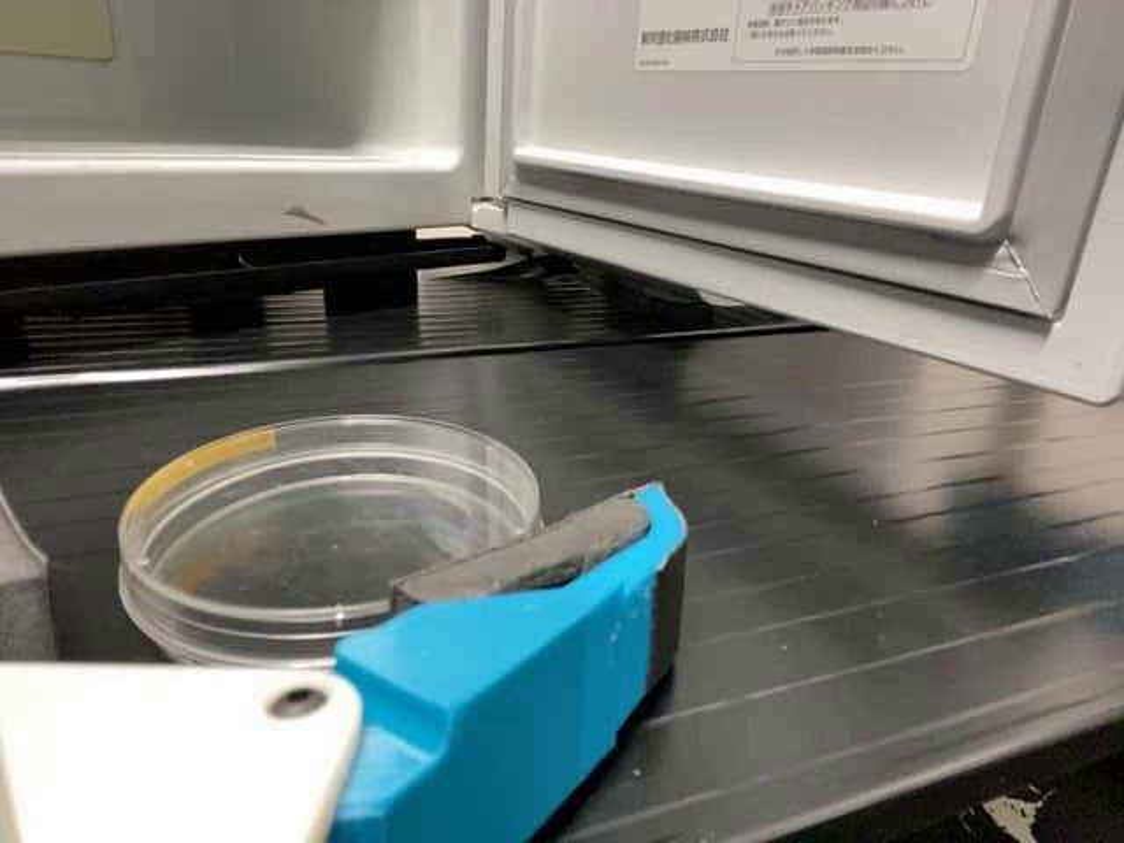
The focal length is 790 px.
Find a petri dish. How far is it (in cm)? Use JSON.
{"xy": [324, 529], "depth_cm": 21.4}
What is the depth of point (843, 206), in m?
0.284
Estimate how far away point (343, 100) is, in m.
0.558
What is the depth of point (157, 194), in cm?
35.9
